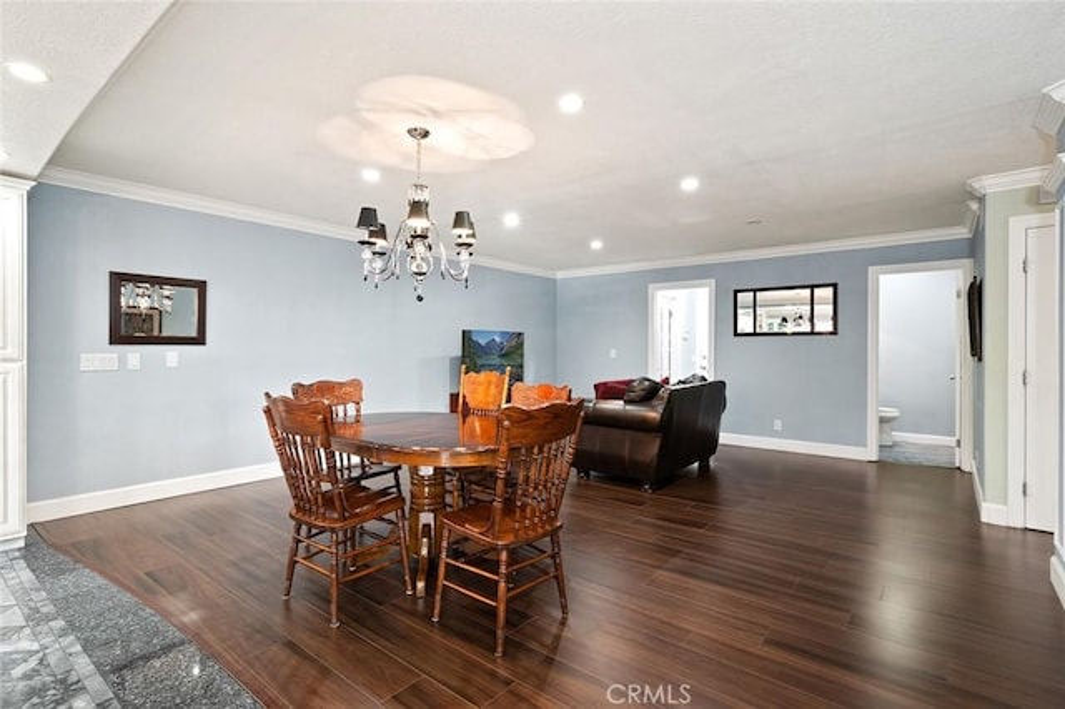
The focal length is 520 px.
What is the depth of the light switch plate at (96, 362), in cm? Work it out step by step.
Endpoints: (79, 362), (119, 362)
Physical size: about 30.0 cm
Size in the image = 119 - 79 = 40 px
Distance = focal length * physical size / size in the image = 520 * 30.0 / 40 = 390.0 cm
